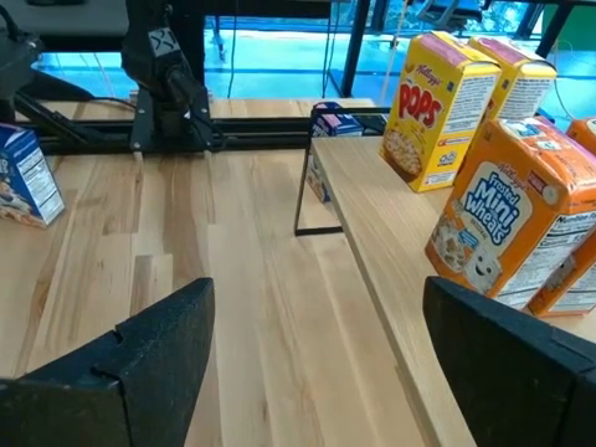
Question: Quick one: depth of the point at (x=229, y=268)?
Answer: From the look of it, the point at (x=229, y=268) is 48.7 cm from the camera.

Question: Which of the point at (x=384, y=34) and the point at (x=558, y=18) is the camera farther from?
Answer: Ranking the point at (x=384, y=34) and the point at (x=558, y=18) by depth, the farther comes out as the point at (x=384, y=34).

Question: For the point at (x=248, y=132) and the point at (x=199, y=227), whose distance to the camera is larger?
Answer: In this photo, of the point at (x=248, y=132) and the point at (x=199, y=227), the more distant one is the point at (x=248, y=132).

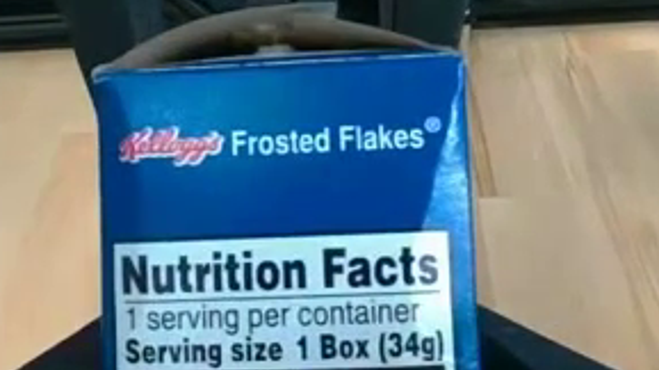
Question: Quick one: depth of the point at (x=623, y=327)?
Answer: From the look of it, the point at (x=623, y=327) is 37.2 cm from the camera.

Question: Which of the point at (x=144, y=14) and the point at (x=320, y=252) is the camera farther from?
Answer: Ranking the point at (x=144, y=14) and the point at (x=320, y=252) by depth, the farther comes out as the point at (x=144, y=14).

Question: For the point at (x=375, y=158) and the point at (x=573, y=268), whose distance to the camera is larger?
Answer: In this photo, of the point at (x=375, y=158) and the point at (x=573, y=268), the more distant one is the point at (x=573, y=268).

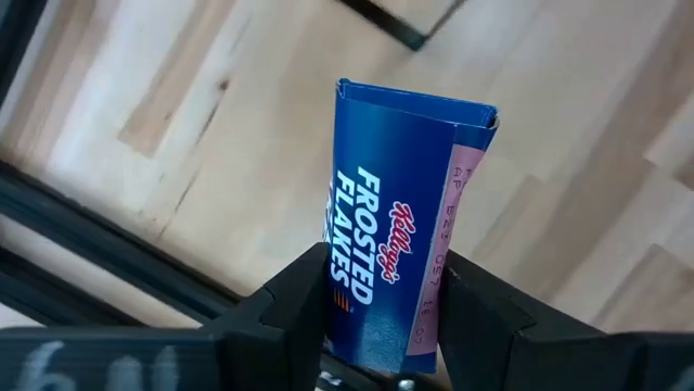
Question: Quick one: depth of the point at (x=645, y=254)?
Answer: From the look of it, the point at (x=645, y=254) is 23.7 cm from the camera.

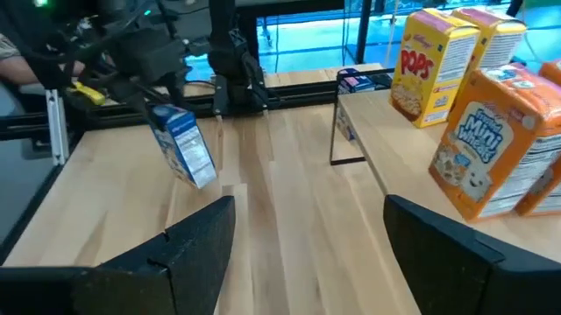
Question: Quick one: depth of the point at (x=6, y=92)?
Answer: From the look of it, the point at (x=6, y=92) is 90.9 cm from the camera.

